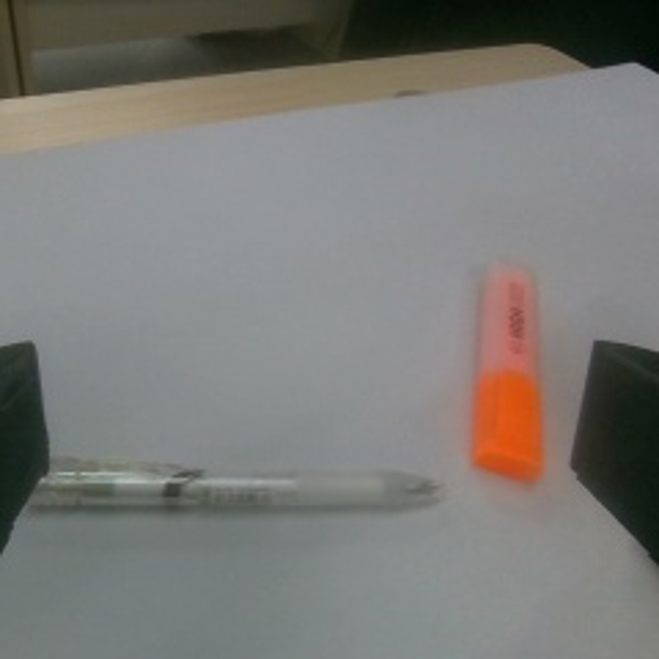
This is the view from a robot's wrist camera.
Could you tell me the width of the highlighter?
Approx. 2.3 cm

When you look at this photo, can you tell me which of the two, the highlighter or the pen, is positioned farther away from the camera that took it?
The highlighter

